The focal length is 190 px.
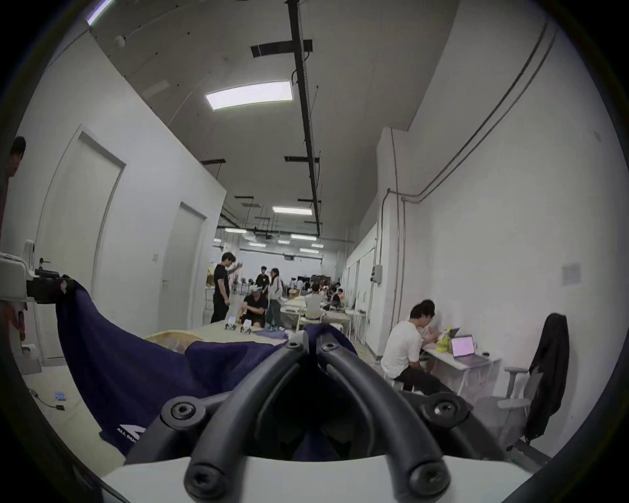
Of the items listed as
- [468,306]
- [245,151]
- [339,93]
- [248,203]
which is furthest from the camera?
[248,203]

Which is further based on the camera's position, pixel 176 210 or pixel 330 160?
pixel 330 160

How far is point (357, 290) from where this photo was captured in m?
5.789

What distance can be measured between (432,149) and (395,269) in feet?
7.887

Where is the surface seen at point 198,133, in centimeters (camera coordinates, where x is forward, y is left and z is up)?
(429.6, 360.9, 369.8)

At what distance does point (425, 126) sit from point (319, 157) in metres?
3.411

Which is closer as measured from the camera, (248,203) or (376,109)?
(376,109)

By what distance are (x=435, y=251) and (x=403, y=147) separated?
8.933 ft

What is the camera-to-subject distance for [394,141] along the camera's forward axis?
3.759 metres

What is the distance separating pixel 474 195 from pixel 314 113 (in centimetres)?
391.4

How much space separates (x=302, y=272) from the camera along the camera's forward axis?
25.271 ft

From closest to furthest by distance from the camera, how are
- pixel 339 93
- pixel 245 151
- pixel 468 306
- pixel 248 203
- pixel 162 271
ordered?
pixel 468 306 → pixel 162 271 → pixel 339 93 → pixel 245 151 → pixel 248 203

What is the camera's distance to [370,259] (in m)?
4.666

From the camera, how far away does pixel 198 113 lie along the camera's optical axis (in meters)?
3.509

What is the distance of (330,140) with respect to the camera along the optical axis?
4.666 metres

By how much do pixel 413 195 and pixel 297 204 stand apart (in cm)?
662.4

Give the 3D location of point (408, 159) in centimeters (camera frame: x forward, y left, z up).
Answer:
(362.4, -216.0, 213.8)

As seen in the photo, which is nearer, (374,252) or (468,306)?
(468,306)

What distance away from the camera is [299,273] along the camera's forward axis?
25.306 feet

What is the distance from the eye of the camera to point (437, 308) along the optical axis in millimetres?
2308

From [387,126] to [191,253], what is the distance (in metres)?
5.289

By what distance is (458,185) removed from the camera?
2015mm

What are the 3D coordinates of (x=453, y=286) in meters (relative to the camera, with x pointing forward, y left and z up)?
(2.015, -1.860, -0.458)
